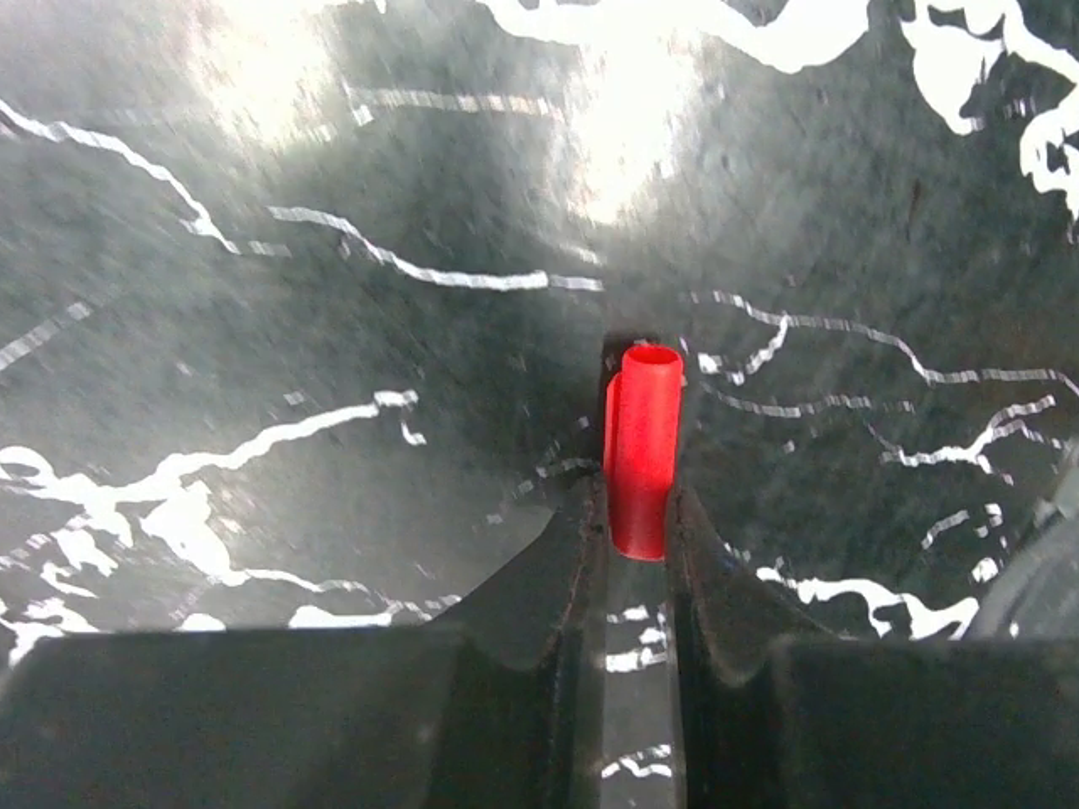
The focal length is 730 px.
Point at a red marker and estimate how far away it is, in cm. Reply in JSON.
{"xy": [643, 391], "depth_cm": 13.1}
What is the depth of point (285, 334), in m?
0.121
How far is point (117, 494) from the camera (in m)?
0.125
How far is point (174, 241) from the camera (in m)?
0.110
